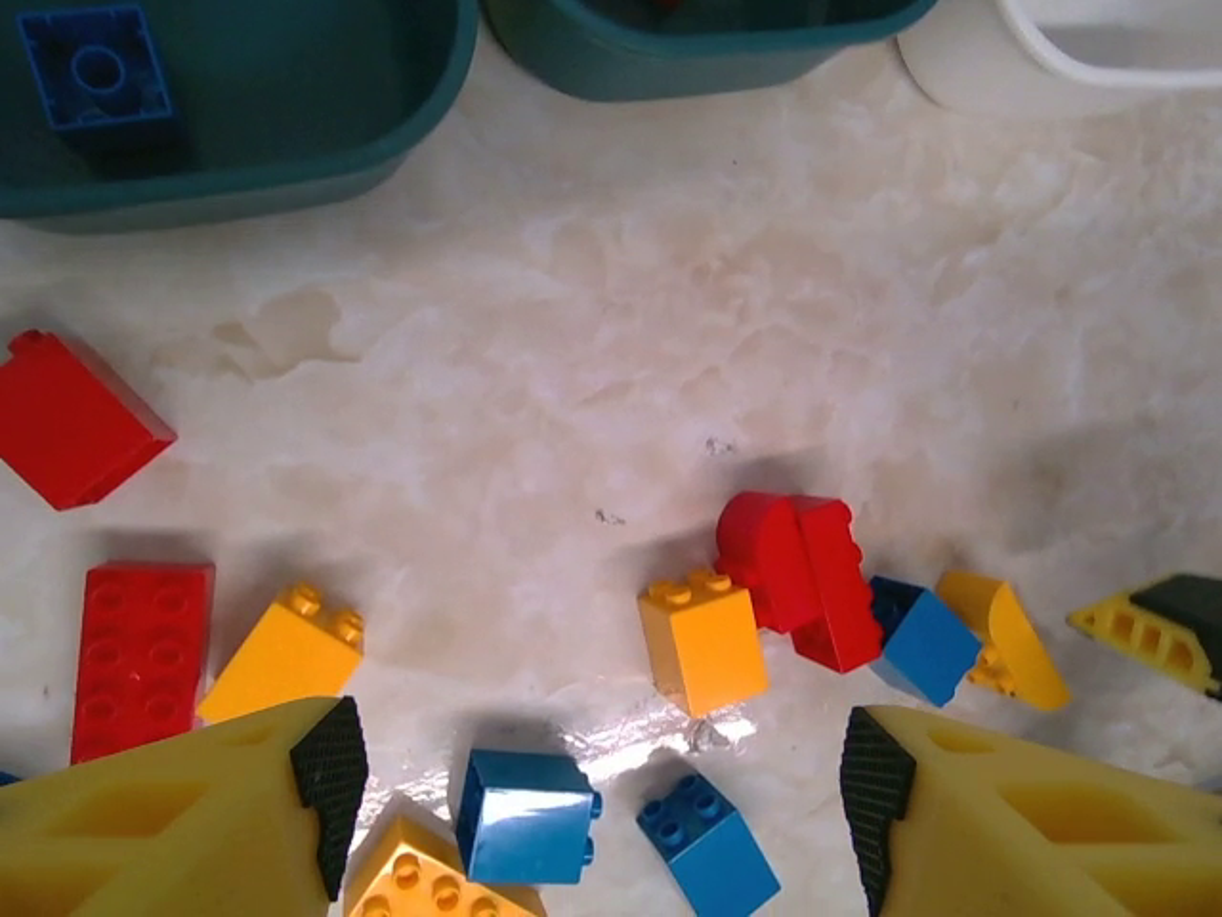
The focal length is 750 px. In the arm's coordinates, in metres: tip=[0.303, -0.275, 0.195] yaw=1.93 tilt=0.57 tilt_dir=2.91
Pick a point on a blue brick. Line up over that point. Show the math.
Blue brick: pixel (96, 69)
Where the gripper would land: (429, 565)
Error right in the image ≈ -0.098 m
Error up in the image ≈ 0.146 m
Image right, in the arm's axes = (cos(yaw), sin(yaw)) = (cos(1.93), sin(1.93)) = (-0.352, 0.936)
Image up, in the arm's axes = (-sin(yaw), cos(yaw)) = (-0.936, -0.352)
Move = error right × image right + error up × image up = -0.098 × (-0.352, 0.936) + 0.146 × (-0.936, -0.352) = (-0.102, -0.143) m
New position = tip + move = (0.303, -0.275) + (-0.102, -0.143) = (0.201, -0.418) m
Distance to move = √((-0.102)² + (-0.143)²) = 0.176 m
Lined up already (within 0.02 m)? 0.176 ≥ 0.02, so no
